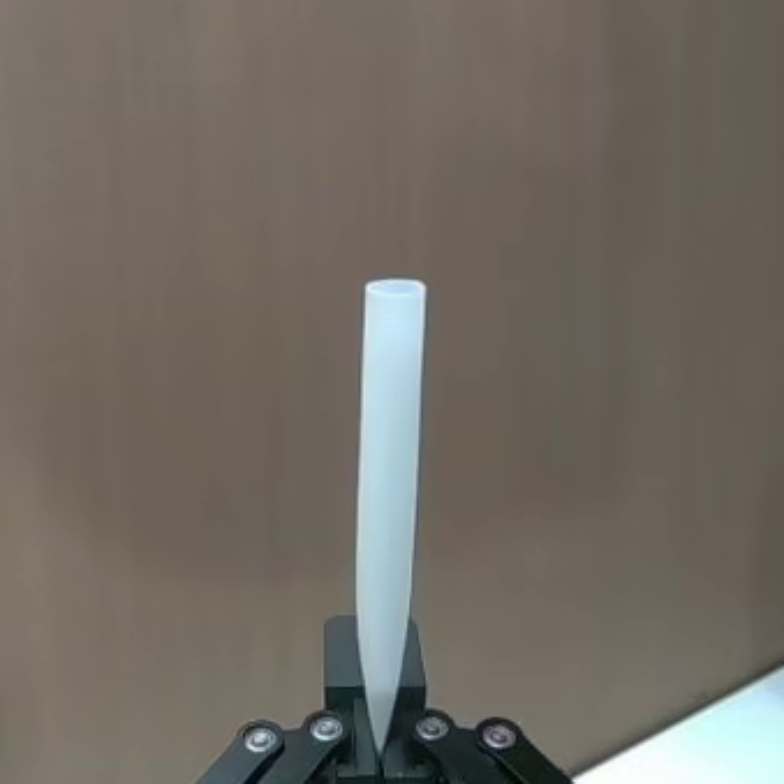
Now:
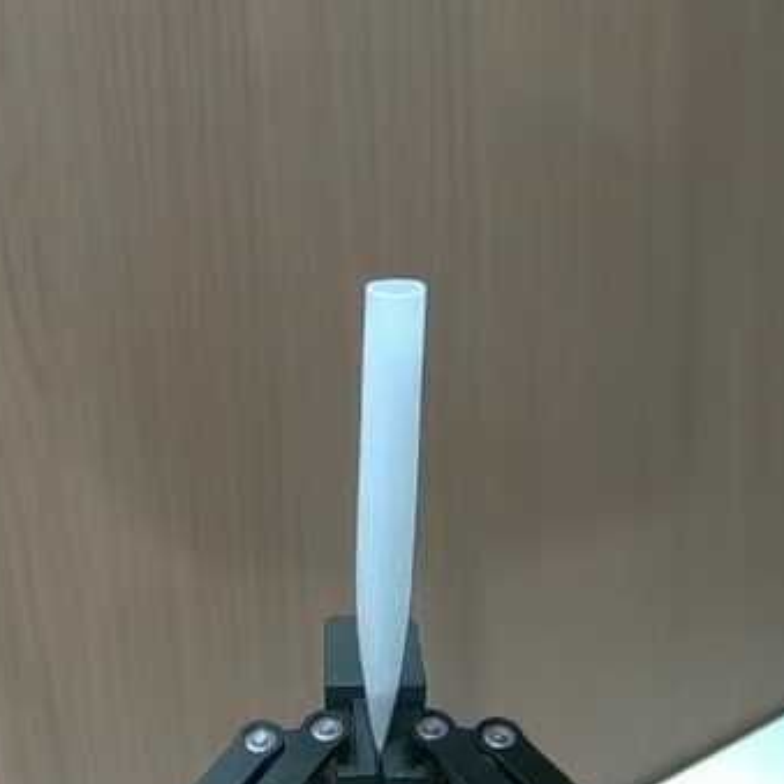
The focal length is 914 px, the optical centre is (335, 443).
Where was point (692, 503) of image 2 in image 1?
[620, 507]
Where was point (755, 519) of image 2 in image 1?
[681, 523]
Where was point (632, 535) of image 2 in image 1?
[562, 538]
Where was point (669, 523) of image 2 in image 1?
[598, 527]
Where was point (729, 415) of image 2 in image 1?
[657, 424]
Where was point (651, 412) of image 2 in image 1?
[580, 422]
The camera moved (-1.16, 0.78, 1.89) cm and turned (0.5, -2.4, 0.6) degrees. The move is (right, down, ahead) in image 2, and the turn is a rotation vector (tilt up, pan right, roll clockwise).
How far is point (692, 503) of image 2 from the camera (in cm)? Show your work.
Same point in image 1: (620, 507)
Lens distortion: small
With the camera's turn undone = (620, 507) rotated by (-0.5, 2.4, -0.6) degrees = (663, 513)
Disparity in x = 663 - 692 = -29 px
Pixels from centre = 663 - 335 = 328 px
Depth = (focal length × move right - pixels from centre × move ahead) / disparity = (914 × (-1.16) - 328 × 1.89) / (-29) = (-1060.24 - 619.92) / (-29) = -1680.16 / (-29) = 57.9 cm
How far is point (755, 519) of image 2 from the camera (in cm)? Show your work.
Same point in image 1: (681, 523)
Lens distortion: small
With the camera's turn undone = (681, 523) rotated by (-0.5, 2.4, -0.6) degrees = (727, 529)
Disparity in x = 727 - 755 = -28 px
Pixels from centre = 727 - 335 = 392 px
Depth = (focal length × move right - pixels from centre × move ahead) / disparity = (914 × (-1.16) - 392 × 1.89) / (-28) = (-1060.24 - 740.88) / (-28) = -1801.12 / (-28) = 64.3 cm
